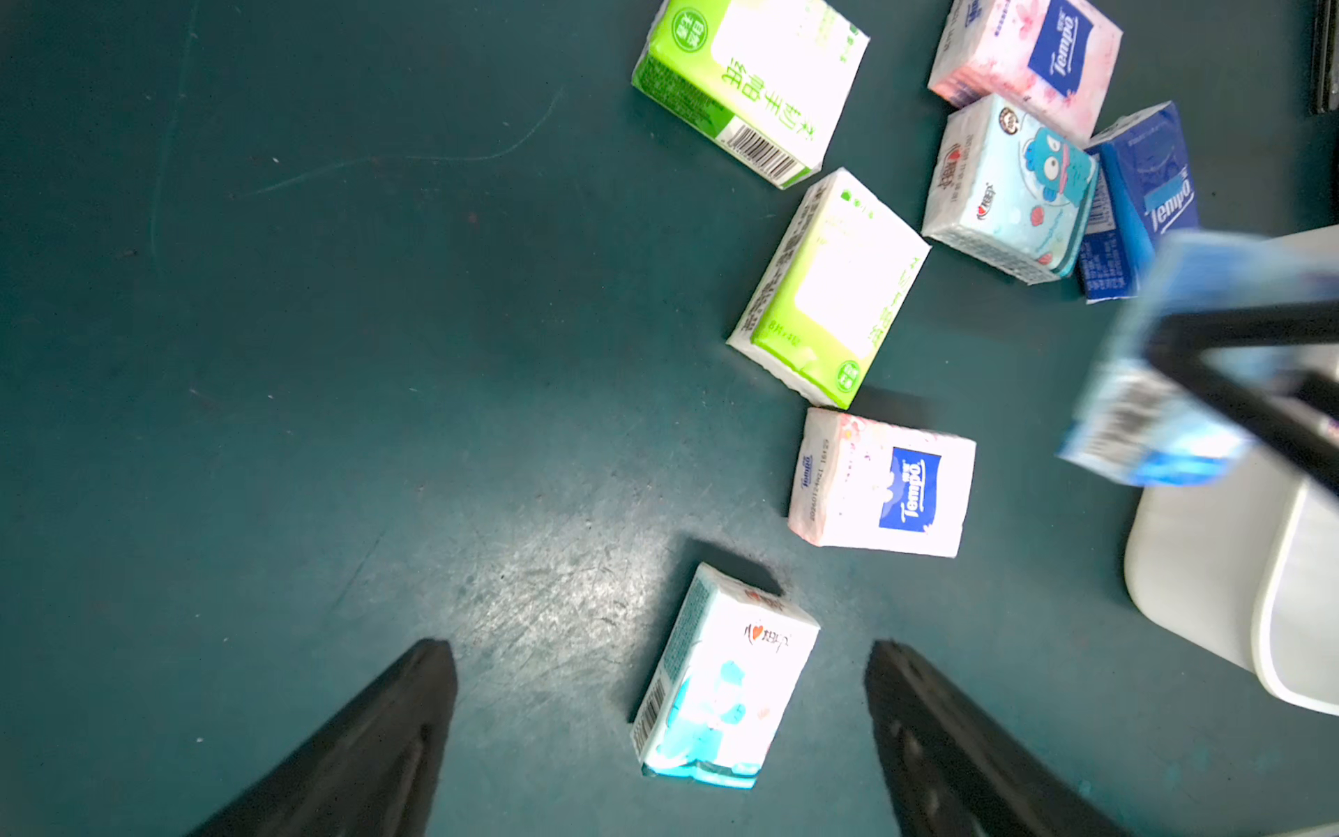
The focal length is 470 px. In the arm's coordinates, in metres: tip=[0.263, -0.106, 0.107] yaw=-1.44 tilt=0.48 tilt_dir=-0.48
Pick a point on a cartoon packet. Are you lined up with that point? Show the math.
Cartoon packet: at (726, 681)
Spot straight below the gripper: (595, 522)
Gap right in the picture ≈ 0.047 m
Gap up in the picture ≈ -0.056 m
Picture right, in the arm's axes = (cos(yaw), sin(yaw)) = (cos(-1.44), sin(-1.44)) = (0.130, -0.991)
Picture up, in the arm's axes = (-sin(yaw), cos(yaw)) = (0.991, 0.130)
Move = gap right · picture right + gap up · picture up = 0.047 · (0.130, -0.991) + (-0.056) · (0.991, 0.130) = (-0.049, -0.054) m
New position = tip + move = (0.263, -0.106) + (-0.049, -0.054) = (0.214, -0.160) m
Length of the move = √((-0.049)² + (-0.054)²) = 0.073 m
Lined up (within 0.02 m)? 0.073 ≥ 0.02, so no
